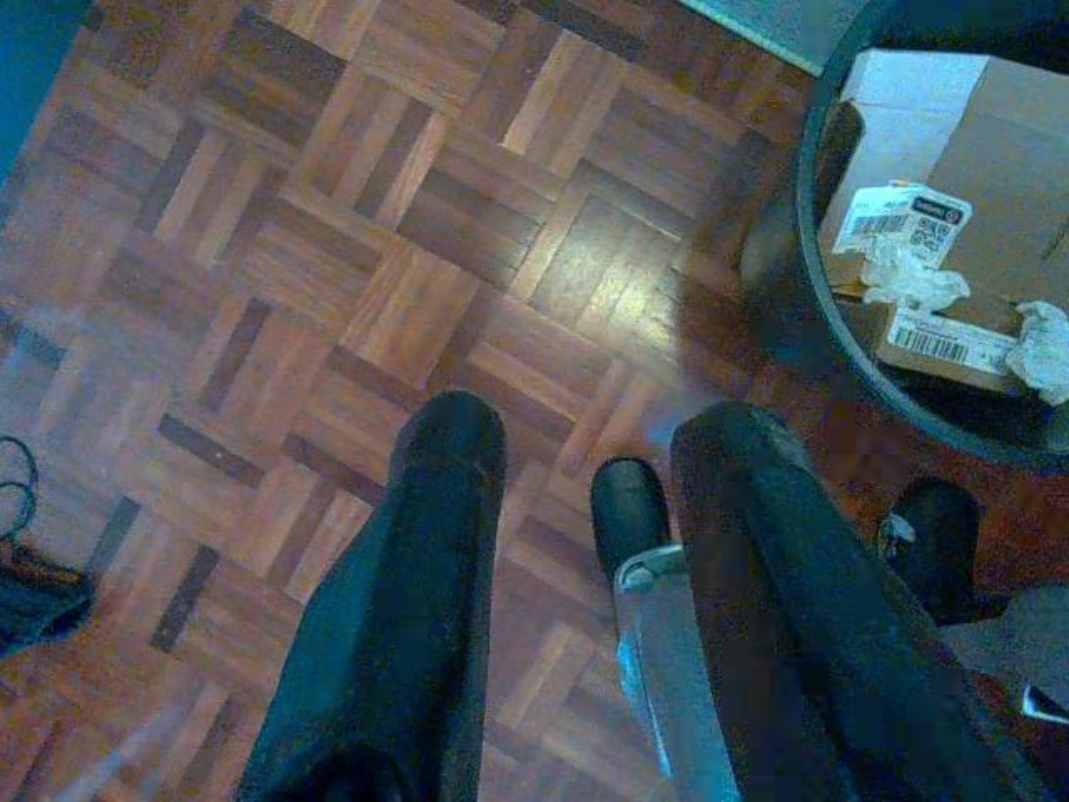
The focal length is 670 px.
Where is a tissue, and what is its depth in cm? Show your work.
Position in the image: (1038, 358)
Opposite edges: (1037, 301), (1037, 388)
Size in pixels = 388 − 301 = 87 px
Real size ≈ 5.7 cm
Depth = focal length × real size ÷ size in pixels = 670 × 5.7 ÷ 87 = 43.9 cm
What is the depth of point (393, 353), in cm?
63.7
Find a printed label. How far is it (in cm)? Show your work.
Position in the image: (929, 335)
Opposite edges: (946, 360), (956, 321)
Size in pixels = √((956 − 946)² + (360 − 321)²) = 40 px
Real size ≈ 2.5 cm
Depth = focal length × real size ÷ size in pixels = 670 × 2.5 ÷ 40 = 41.9 cm
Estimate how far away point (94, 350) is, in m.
0.663
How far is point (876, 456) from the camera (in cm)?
60.8
